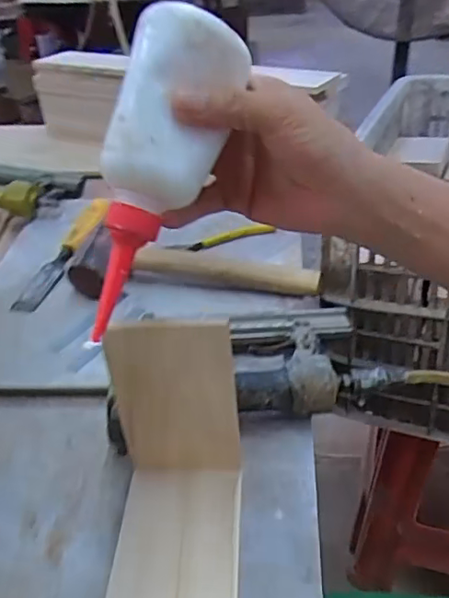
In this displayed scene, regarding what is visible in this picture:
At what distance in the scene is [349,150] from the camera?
0.297 meters

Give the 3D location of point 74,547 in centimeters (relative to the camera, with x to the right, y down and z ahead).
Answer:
(-11.2, 18.6, 41.6)

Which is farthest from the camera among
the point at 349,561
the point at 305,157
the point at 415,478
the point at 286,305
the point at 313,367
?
the point at 349,561

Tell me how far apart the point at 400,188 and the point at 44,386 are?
1.318ft

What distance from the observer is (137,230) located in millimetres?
295

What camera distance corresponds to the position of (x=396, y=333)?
66.2 centimetres

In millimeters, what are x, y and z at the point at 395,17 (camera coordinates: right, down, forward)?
(484, -800, 1616)

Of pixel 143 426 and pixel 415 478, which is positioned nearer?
pixel 143 426

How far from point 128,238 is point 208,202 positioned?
0.075 metres

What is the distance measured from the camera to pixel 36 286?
686 mm

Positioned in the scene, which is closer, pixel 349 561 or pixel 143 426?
pixel 143 426

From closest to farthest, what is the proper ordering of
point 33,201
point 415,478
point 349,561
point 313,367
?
point 313,367, point 33,201, point 415,478, point 349,561

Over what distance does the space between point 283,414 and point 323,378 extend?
0.053m

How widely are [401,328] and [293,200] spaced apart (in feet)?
1.273

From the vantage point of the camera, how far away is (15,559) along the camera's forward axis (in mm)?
410

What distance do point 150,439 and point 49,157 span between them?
0.746m

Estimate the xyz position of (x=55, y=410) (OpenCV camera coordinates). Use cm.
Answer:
(-16.2, 10.7, 53.5)

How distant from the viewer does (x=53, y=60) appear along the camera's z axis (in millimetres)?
1012

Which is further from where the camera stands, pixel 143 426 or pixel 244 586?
pixel 143 426

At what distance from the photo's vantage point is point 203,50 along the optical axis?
28.1 centimetres

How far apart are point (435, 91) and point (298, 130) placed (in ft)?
2.779

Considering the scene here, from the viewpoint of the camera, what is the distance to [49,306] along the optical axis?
655mm

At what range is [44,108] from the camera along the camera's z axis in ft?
3.503
